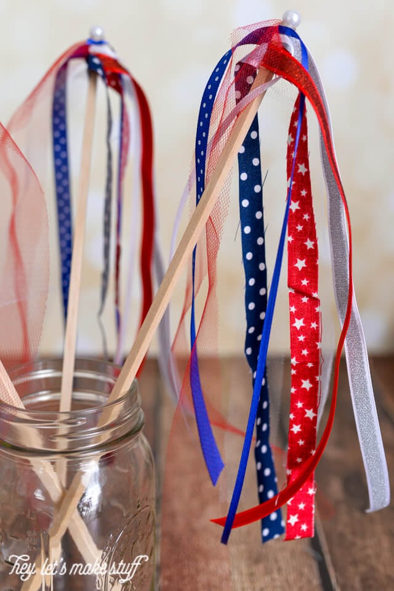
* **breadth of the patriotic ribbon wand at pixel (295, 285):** 8.0 centimetres
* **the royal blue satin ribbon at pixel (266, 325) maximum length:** 24.5 centimetres
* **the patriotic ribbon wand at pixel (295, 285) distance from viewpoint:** 48.5 centimetres
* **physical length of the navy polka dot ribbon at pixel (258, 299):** 23.9 centimetres
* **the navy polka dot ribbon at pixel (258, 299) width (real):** 0.9 centimetres
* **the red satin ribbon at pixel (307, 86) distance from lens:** 45.5 centimetres
